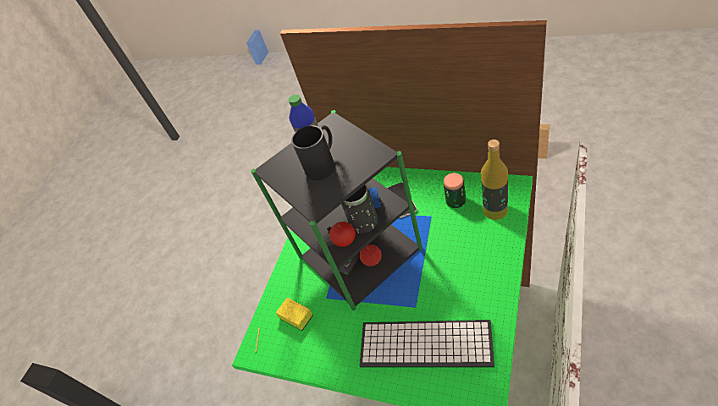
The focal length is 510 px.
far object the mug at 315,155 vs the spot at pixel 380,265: the spot at pixel 380,265
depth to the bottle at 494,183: 1.49m
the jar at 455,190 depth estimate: 1.61m
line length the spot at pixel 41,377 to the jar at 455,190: 1.81m
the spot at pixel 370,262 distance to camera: 1.55m
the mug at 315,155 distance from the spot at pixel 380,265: 0.50m
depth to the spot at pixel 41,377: 2.06m
